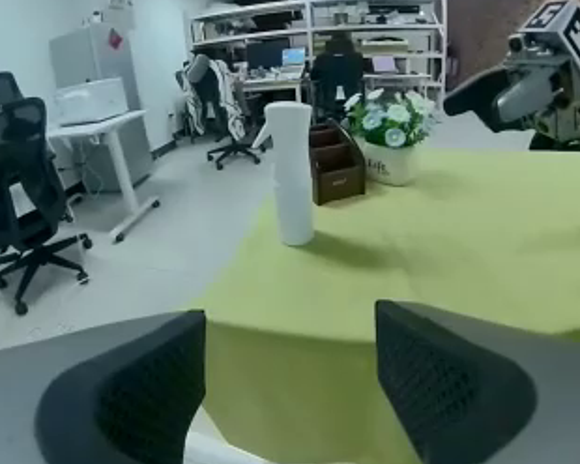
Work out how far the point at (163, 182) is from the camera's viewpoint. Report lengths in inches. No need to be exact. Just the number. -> 99
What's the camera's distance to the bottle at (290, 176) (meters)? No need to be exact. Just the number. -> 0.35
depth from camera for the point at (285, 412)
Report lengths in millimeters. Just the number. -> 370
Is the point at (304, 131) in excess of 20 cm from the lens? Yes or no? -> Yes.
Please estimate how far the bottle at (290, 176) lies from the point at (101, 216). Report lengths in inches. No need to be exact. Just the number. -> 88
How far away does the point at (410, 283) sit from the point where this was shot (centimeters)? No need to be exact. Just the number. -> 32
